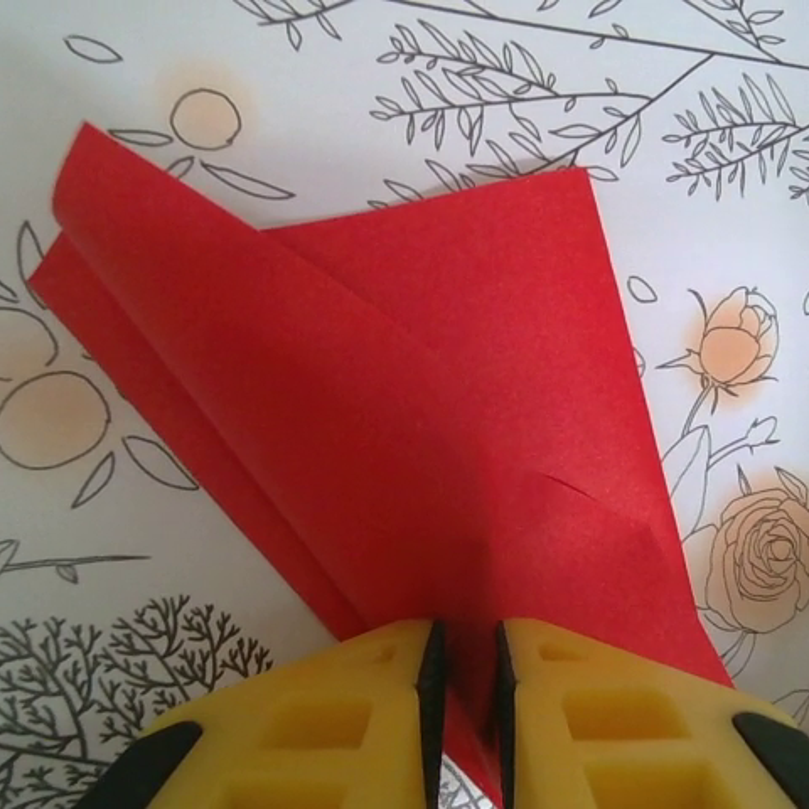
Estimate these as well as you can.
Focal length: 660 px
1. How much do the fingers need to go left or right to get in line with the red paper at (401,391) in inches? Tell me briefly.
Estimate: 0.3 inches left.
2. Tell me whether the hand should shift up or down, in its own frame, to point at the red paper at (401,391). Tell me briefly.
Move the gripper up.
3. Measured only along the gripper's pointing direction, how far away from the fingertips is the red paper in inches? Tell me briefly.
0.4 inches forward.
